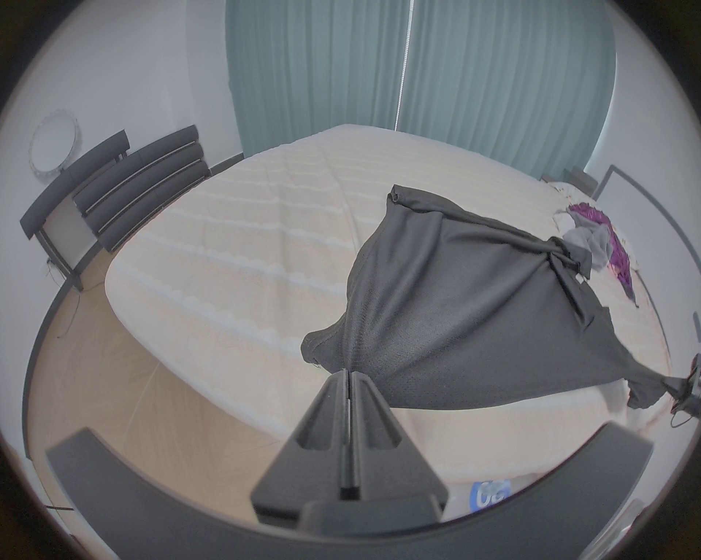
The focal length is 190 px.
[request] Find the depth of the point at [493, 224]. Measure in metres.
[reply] Depth: 0.289 metres.
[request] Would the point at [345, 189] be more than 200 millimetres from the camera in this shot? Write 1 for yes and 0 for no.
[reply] 1
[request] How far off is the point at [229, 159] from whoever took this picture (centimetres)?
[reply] The camera is 161.6 centimetres from the point at [229, 159].
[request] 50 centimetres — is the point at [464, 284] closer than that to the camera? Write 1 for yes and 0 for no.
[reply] 1
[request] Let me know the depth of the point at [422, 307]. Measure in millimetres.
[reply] Around 180 millimetres.
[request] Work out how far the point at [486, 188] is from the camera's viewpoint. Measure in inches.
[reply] The depth is 18.7 inches.
